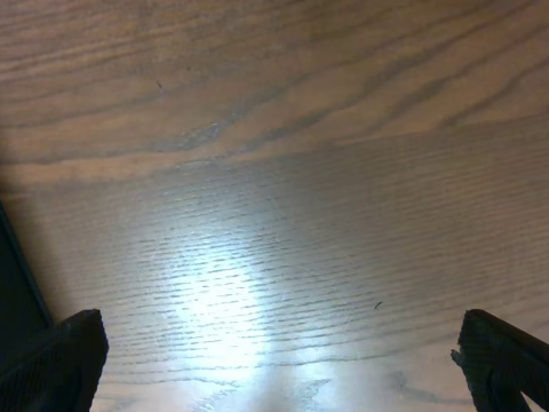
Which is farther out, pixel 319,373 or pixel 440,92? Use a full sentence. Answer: Ranking pixel 319,373 and pixel 440,92 by depth, the farther comes out as pixel 319,373.
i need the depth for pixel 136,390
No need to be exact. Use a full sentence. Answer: The range from the camera to pixel 136,390 is 0.31 m.
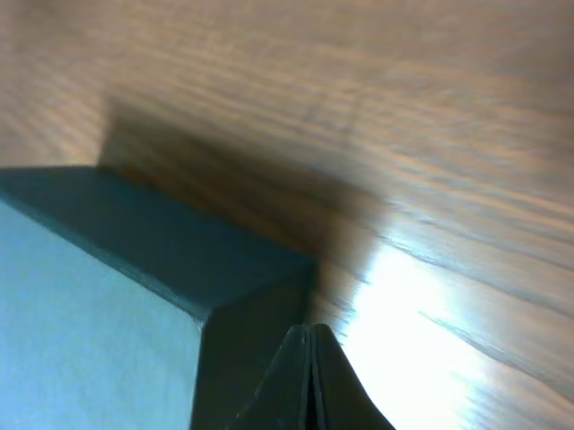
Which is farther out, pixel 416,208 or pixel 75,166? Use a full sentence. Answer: Ranking pixel 416,208 and pixel 75,166 by depth, the farther comes out as pixel 75,166.
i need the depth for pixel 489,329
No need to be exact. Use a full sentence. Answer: The range from the camera to pixel 489,329 is 0.16 m.
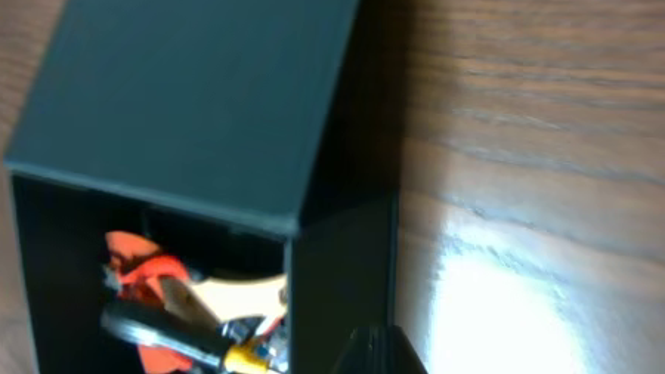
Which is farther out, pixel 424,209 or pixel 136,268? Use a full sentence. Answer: Ranking pixel 424,209 and pixel 136,268 by depth, the farther comes out as pixel 136,268.
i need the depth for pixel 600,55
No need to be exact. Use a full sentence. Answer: The range from the camera to pixel 600,55 is 0.18 m.
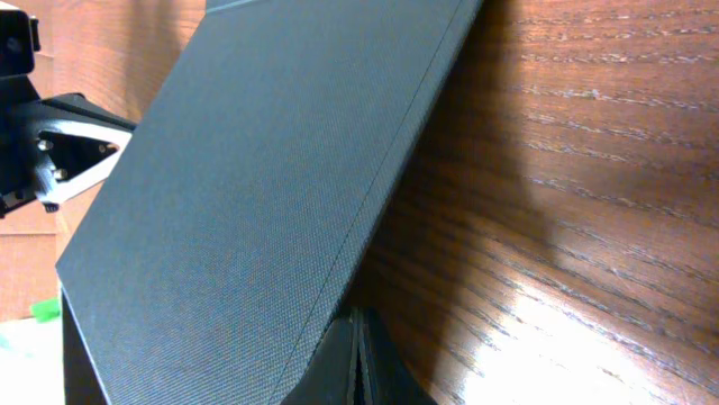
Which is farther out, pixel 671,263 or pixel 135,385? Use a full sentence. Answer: Ranking pixel 671,263 and pixel 135,385 by depth, the farther comes out as pixel 135,385.
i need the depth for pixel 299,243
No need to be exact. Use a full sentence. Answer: The range from the camera to pixel 299,243 is 0.11 m.
